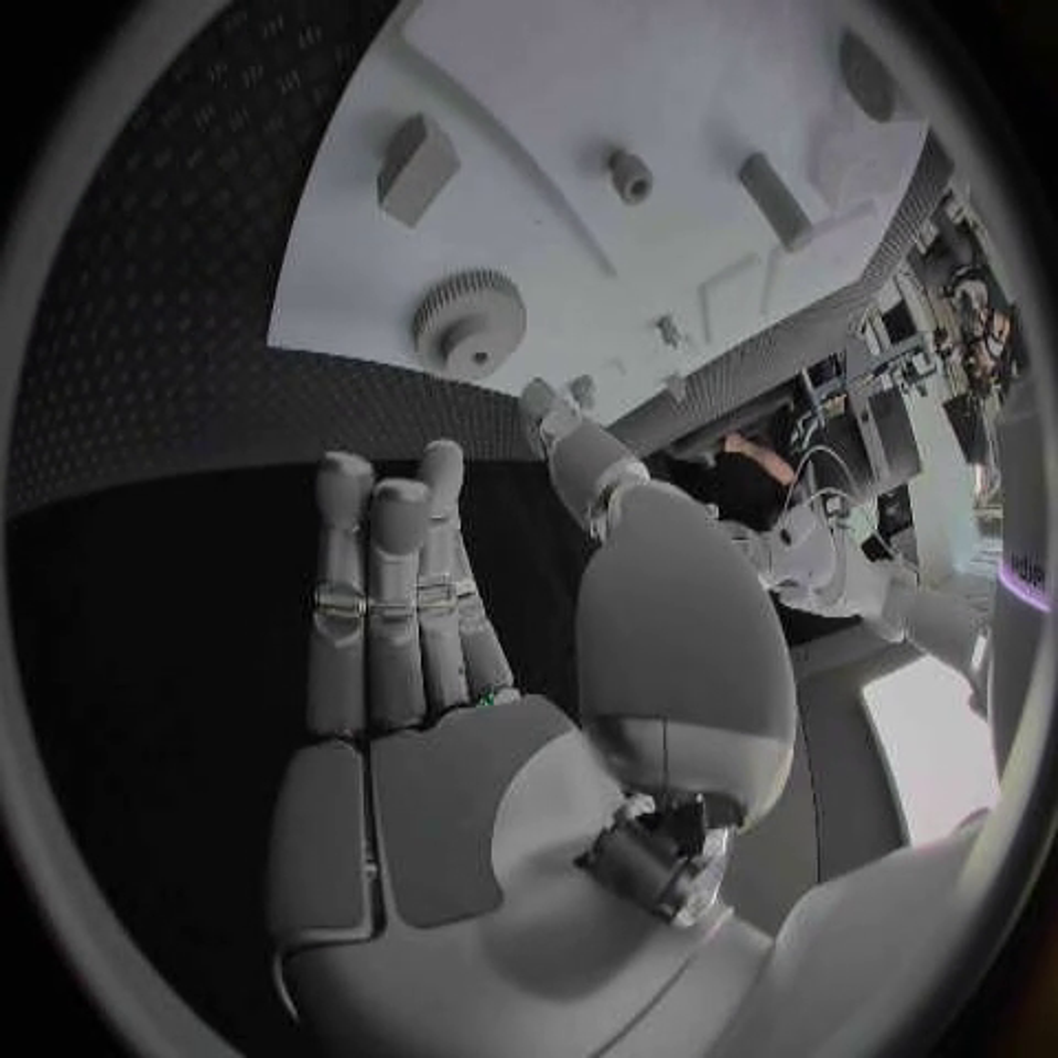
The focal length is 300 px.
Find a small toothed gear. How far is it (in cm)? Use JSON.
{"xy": [468, 325], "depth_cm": 12.6}
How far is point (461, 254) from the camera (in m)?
0.107
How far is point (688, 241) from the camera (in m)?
0.122
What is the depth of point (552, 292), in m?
0.146
